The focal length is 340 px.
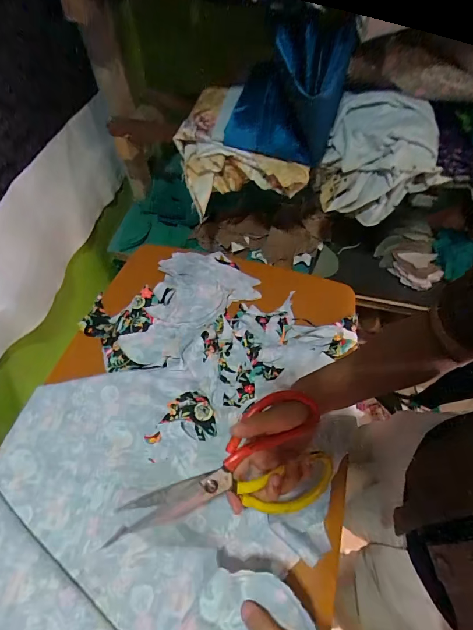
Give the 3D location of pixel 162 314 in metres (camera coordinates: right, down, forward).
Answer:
(-0.133, -0.002, 0.613)

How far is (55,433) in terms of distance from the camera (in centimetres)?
50.9

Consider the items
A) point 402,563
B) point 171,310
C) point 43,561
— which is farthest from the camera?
point 171,310

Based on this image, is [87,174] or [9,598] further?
[87,174]

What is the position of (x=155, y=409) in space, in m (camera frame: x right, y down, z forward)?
(-0.123, 0.143, 0.519)

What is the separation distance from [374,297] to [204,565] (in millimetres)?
609

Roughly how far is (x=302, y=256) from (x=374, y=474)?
1.679 ft

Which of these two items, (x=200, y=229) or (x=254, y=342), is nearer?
(x=254, y=342)

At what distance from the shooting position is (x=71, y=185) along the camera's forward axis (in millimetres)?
837

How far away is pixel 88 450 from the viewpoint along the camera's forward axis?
0.495m

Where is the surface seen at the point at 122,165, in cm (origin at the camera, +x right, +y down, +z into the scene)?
(-28.8, -37.6, 85.9)

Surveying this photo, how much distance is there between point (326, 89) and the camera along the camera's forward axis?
0.534 m

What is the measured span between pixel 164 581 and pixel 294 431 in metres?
0.256

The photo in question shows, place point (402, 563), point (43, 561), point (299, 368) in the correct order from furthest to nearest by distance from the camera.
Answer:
point (299, 368), point (43, 561), point (402, 563)

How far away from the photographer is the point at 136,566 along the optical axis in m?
0.416

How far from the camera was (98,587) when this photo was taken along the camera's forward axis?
1.336 ft

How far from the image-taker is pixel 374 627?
0.433 meters

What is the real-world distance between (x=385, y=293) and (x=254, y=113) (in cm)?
46.2

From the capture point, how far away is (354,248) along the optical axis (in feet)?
2.732

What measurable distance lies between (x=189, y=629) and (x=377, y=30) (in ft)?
2.233

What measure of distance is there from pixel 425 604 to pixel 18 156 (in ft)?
2.863

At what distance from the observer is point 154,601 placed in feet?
1.309

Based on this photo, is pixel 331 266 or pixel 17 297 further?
pixel 331 266
